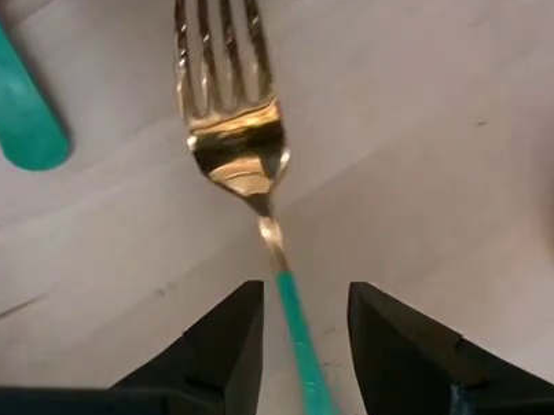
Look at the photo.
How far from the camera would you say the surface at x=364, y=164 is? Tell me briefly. 157 mm or so.
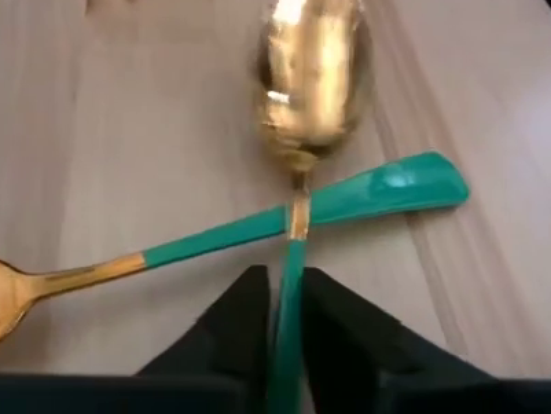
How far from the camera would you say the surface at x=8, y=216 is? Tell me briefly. 93 mm or so.
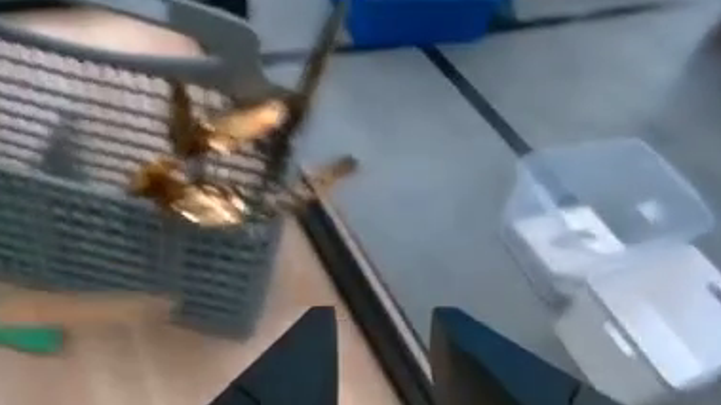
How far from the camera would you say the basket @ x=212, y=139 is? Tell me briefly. 369 mm or so.
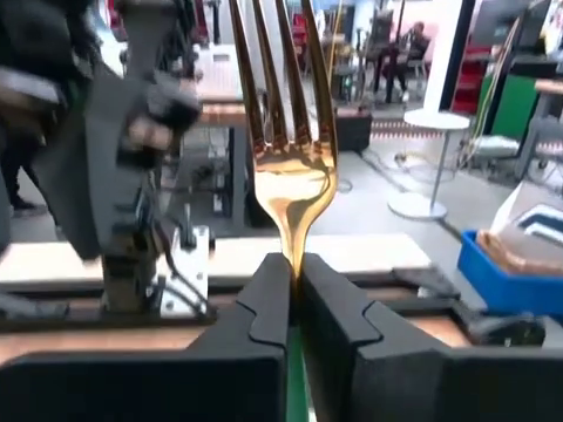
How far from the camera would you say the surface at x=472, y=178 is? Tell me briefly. 3483 mm or so.
